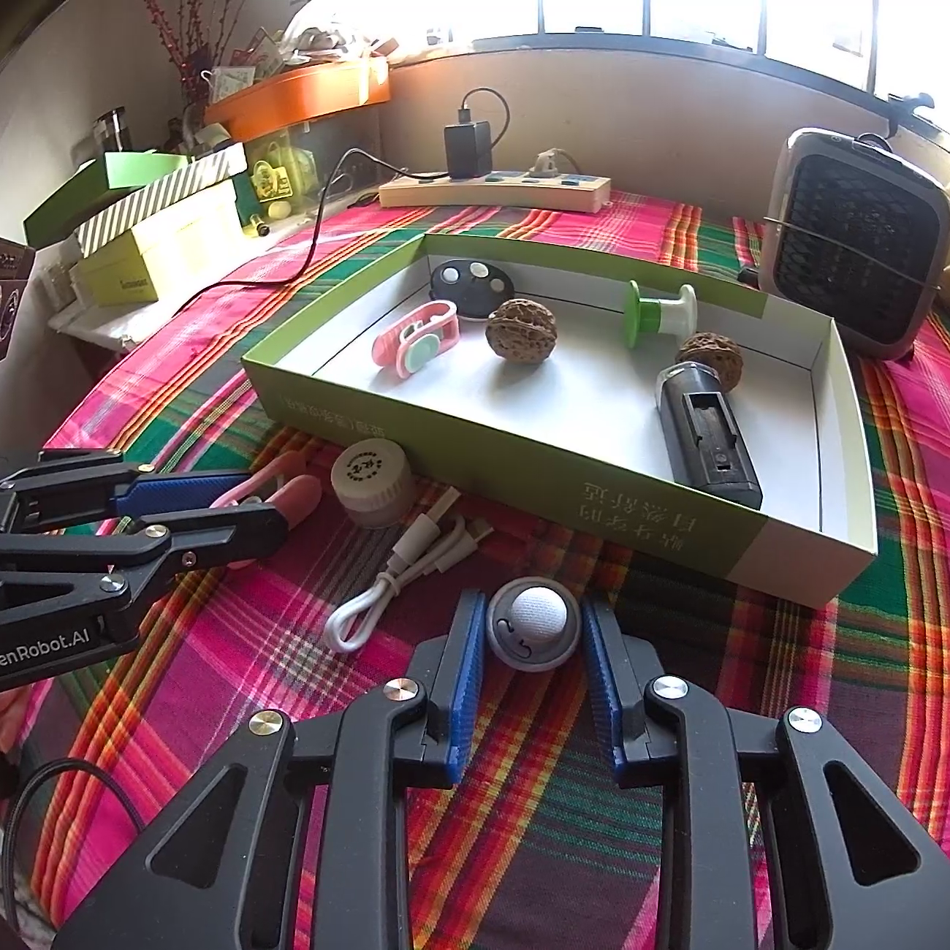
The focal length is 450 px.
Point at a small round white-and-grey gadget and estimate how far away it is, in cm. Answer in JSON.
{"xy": [533, 623], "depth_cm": 9.8}
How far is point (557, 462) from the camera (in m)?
0.122
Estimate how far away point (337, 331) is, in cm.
20.6
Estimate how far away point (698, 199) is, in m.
0.438
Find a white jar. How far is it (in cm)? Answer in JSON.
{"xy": [373, 483], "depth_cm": 13.7}
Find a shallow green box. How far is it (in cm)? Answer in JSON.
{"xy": [518, 446], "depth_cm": 12.4}
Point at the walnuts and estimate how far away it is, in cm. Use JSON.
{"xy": [522, 329], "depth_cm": 18.3}
